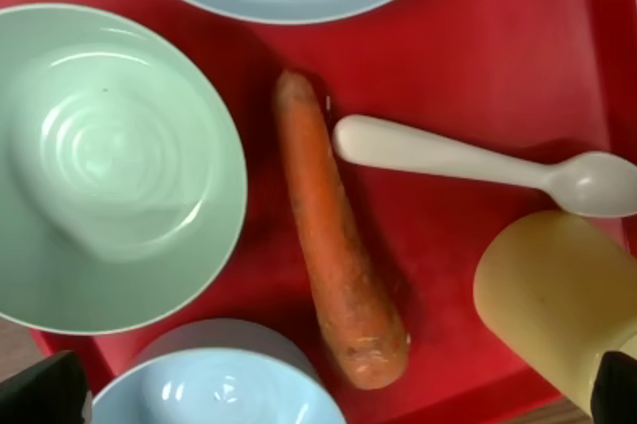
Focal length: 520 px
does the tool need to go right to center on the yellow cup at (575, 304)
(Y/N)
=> Y.
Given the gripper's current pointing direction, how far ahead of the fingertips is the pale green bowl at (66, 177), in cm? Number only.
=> 13.4
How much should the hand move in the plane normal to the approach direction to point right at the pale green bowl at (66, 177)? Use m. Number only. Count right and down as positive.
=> [-0.120, 0.020]
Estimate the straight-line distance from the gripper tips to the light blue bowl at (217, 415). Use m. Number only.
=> 0.202
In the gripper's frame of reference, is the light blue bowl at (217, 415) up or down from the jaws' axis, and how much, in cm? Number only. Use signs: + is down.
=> 14.9
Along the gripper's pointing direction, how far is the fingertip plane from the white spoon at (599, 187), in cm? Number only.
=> 15.4
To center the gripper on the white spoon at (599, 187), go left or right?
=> right
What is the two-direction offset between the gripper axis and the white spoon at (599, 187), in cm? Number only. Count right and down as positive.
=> [12.1, 3.4]
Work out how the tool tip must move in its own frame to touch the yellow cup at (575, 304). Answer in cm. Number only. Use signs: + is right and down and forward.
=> [9.0, 5.5, 9.2]
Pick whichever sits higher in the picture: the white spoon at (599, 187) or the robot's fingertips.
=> The white spoon at (599, 187).
